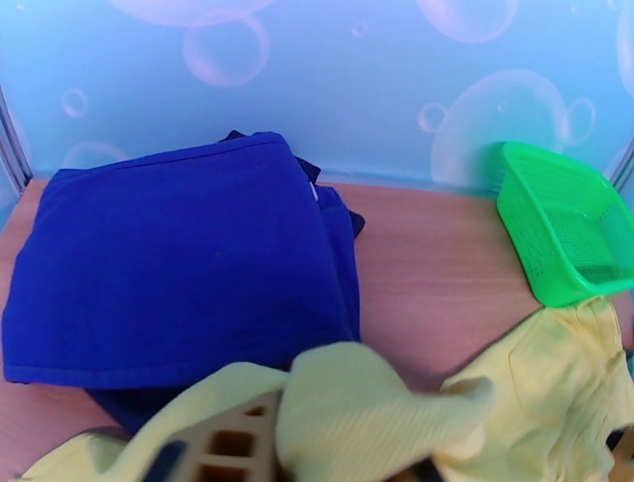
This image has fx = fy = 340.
Q: Give the horizontal offset in the image from the fingertips to the yellow trousers at column 356, row 412. Report lengths in centimetres. Tell me briefly.
A: Close to 1.0 centimetres to the right.
